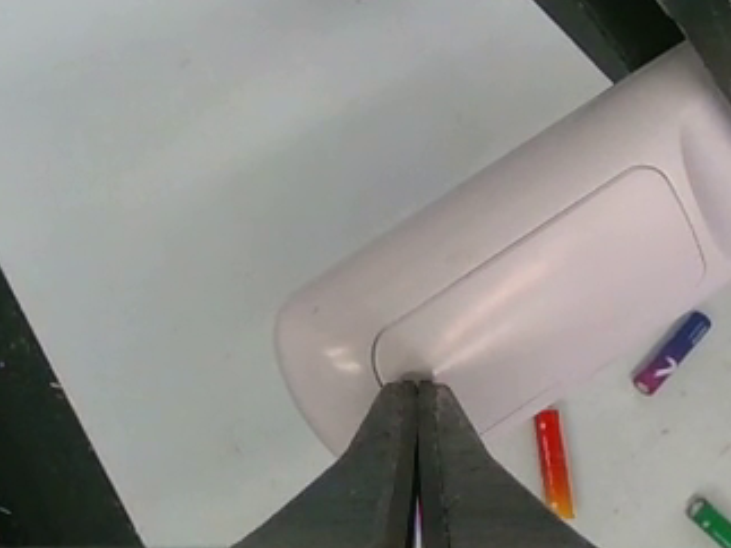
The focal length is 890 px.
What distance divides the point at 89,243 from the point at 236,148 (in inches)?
2.68

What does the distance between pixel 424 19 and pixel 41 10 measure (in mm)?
157

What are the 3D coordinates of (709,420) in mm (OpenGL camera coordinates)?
(146, -62, -365)

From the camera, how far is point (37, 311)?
0.332 m

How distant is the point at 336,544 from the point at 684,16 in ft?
0.332

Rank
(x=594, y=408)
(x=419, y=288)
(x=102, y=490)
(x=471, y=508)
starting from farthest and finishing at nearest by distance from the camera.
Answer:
1. (x=594, y=408)
2. (x=102, y=490)
3. (x=419, y=288)
4. (x=471, y=508)

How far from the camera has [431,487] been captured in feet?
0.316

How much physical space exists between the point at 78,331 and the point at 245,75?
12.3 cm

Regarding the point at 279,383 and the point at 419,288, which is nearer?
the point at 419,288

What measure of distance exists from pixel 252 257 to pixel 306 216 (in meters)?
0.027

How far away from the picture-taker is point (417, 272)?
147 millimetres

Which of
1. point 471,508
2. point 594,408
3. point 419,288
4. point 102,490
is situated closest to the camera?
point 471,508

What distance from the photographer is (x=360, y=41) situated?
0.382 meters

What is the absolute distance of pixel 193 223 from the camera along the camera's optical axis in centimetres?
35.1

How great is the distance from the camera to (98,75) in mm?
359

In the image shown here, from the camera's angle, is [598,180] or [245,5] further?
[245,5]

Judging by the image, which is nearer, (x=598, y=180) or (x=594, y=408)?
(x=598, y=180)

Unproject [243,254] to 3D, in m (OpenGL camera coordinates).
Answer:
(-0.047, 0.007, -0.350)

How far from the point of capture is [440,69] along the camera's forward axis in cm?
38.5

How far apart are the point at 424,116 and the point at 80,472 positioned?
0.643ft

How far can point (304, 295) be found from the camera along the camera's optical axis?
155 mm

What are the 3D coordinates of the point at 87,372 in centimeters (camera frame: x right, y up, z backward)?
(-10.1, -3.6, -32.9)

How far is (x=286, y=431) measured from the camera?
336mm
